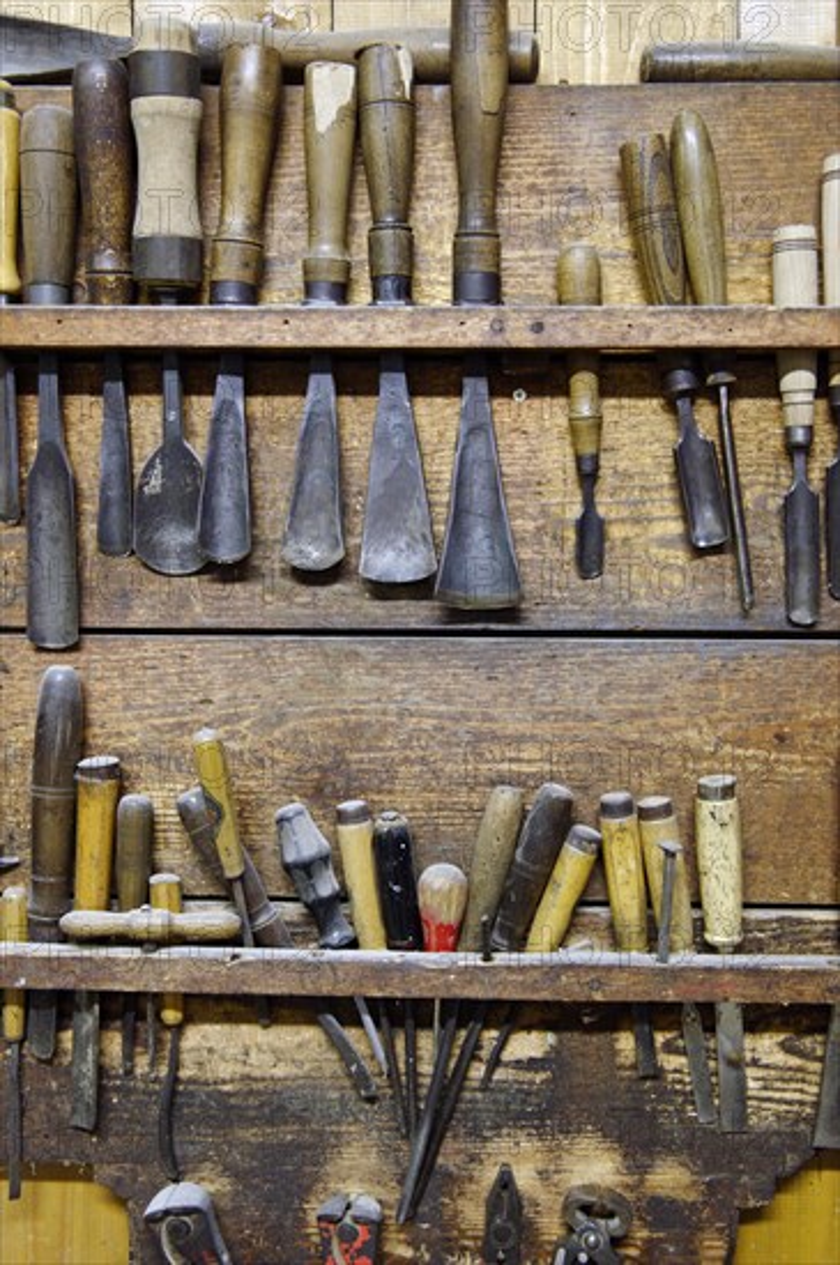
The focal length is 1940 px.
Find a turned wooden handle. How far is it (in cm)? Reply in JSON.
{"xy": [387, 166], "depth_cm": 108.5}
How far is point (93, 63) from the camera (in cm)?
107.8
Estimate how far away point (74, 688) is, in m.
1.109
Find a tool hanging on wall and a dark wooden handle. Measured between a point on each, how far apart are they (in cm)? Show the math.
Tool hanging on wall: at (107, 270), depth ≈ 109.0 cm
Dark wooden handle: at (245, 169), depth ≈ 109.1 cm
Gap in the image plane ≈ 9.6 cm
Depth gap = 109.1 - 109.0 = 0.1 cm
Distance = sqrt(gap in the image plane^2 + depth gap^2) = sqrt(9.6^2 + 0.1^2) = 9.6 cm
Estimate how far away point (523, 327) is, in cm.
106.6
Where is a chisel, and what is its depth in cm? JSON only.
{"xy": [392, 288], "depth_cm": 108.5}
